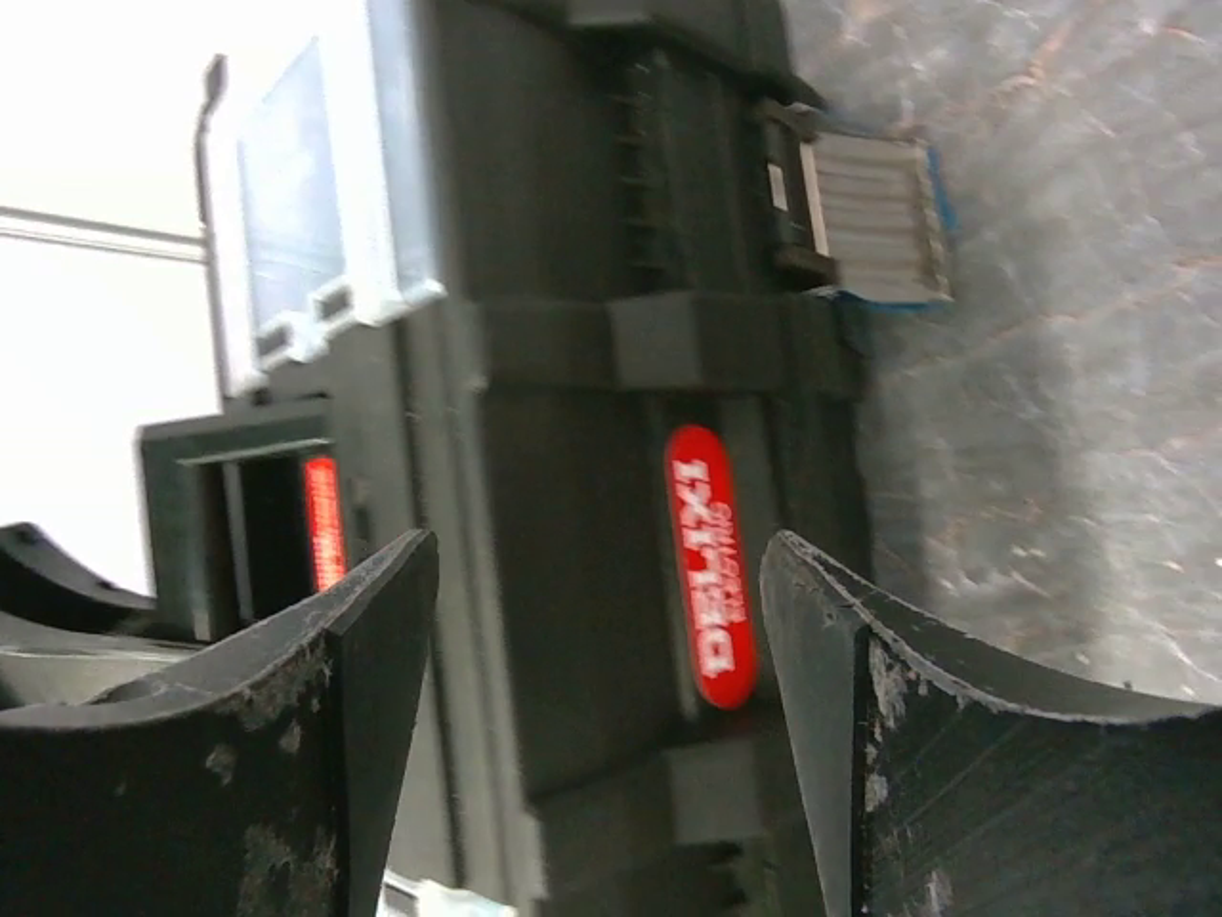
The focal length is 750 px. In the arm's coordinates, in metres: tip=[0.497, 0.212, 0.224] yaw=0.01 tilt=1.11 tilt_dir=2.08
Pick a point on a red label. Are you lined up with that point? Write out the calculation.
Red label: at (701, 507)
Spot straight below the gripper: (953, 510)
Gap right in the picture ≈ -0.022 m
Gap up in the picture ≈ 0.006 m
Picture right, in the arm's axes = (cos(yaw), sin(yaw)) = (cos(0.01), sin(0.01)) = (1.000, 0.010)
Picture up, in the arm's axes = (-sin(yaw), cos(yaw)) = (-0.010, 1.000)
Move = gap right × picture right + gap up × picture up = -0.022 × (1.000, 0.010) + 0.006 × (-0.010, 1.000) = (-0.022, 0.006) m
New position = tip + move = (0.497, 0.212) + (-0.022, 0.006) = (0.475, 0.218) m
Distance to move = √((-0.022)² + 0.006²) = 0.023 m
Lined up (within 0.02 m)? 0.023 ≥ 0.02, so no
